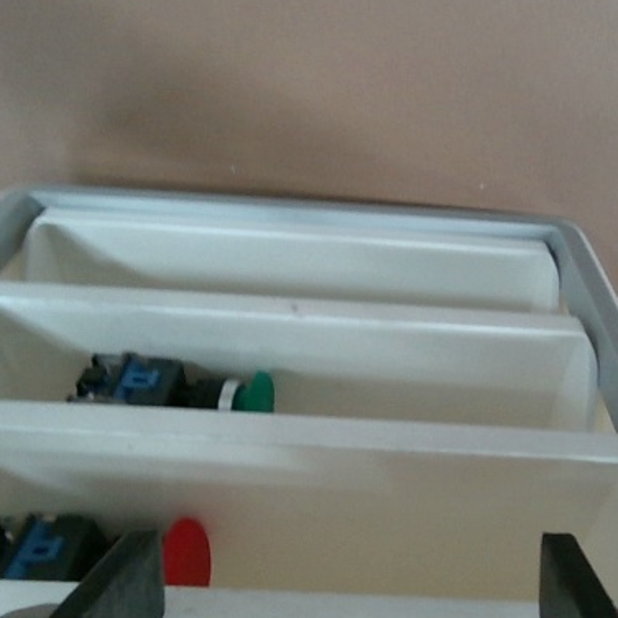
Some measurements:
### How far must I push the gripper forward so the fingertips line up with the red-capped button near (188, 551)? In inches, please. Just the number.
2.4

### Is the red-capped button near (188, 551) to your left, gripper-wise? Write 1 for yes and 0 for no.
1

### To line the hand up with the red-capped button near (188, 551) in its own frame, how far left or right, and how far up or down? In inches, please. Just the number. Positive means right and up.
-2.5, -0.9

